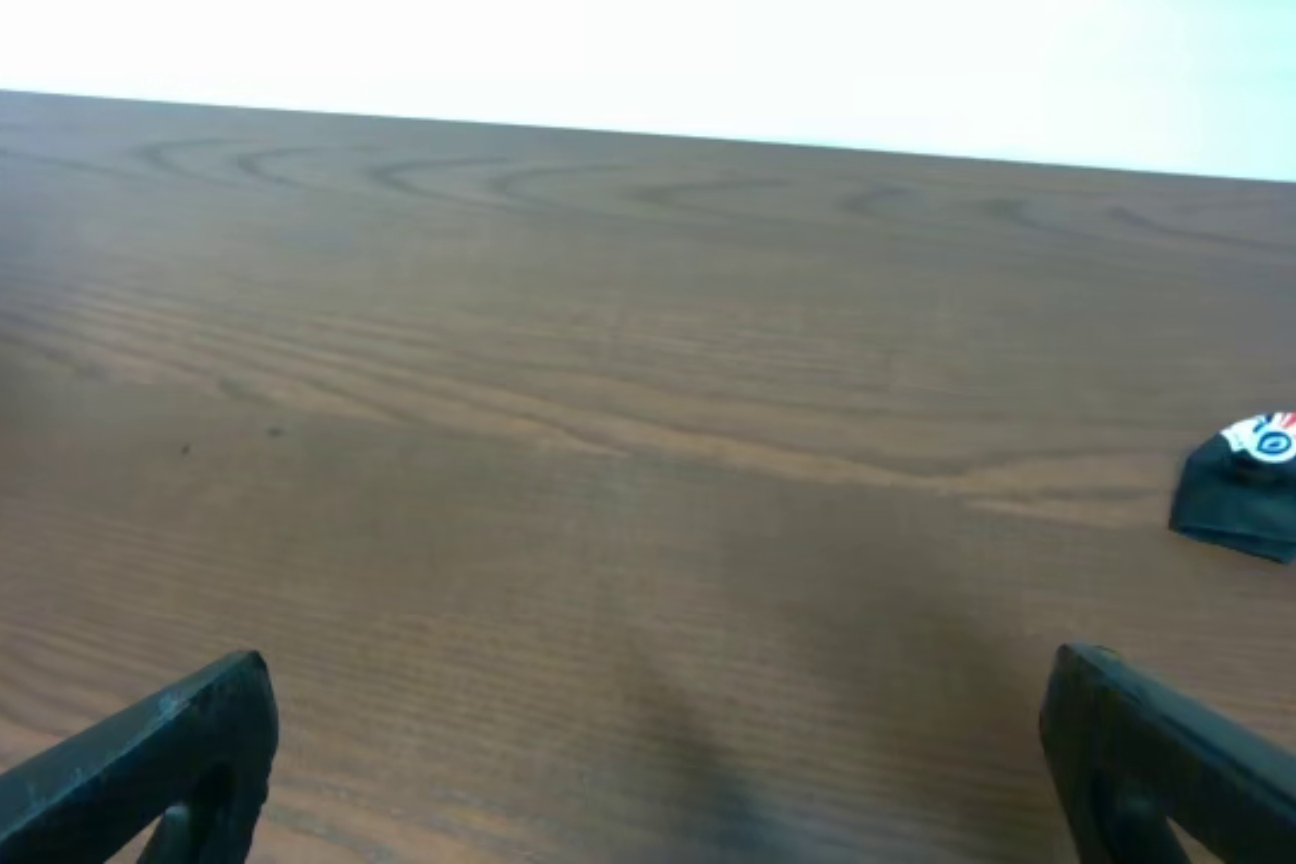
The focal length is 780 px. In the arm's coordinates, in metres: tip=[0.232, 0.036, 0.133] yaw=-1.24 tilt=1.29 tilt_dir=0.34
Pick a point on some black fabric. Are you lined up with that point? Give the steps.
Black fabric: at (1292, 488)
Going straight down, the gripper lands: below the picture
Offset right in the picture ≈ 0.236 m
Offset up in the picture ≈ 0.158 m
Picture right, in the arm's axes = (cos(yaw), sin(yaw)) = (cos(-1.24), sin(-1.24)) = (0.325, -0.946)
Picture up, in the arm's axes = (-sin(yaw), cos(yaw)) = (0.946, 0.325)
Move = offset right · picture right + offset up · picture up = 0.236 · (0.325, -0.946) + 0.158 · (0.946, 0.325) = (0.226, -0.172) m
Target = tip + move = (0.232, 0.036) + (0.226, -0.172) = (0.458, -0.136) m
Distance to move = √(0.226² + (-0.172)²) = 0.284 m
Lined up (within 0.02 m)? 0.284 ≥ 0.02, so no
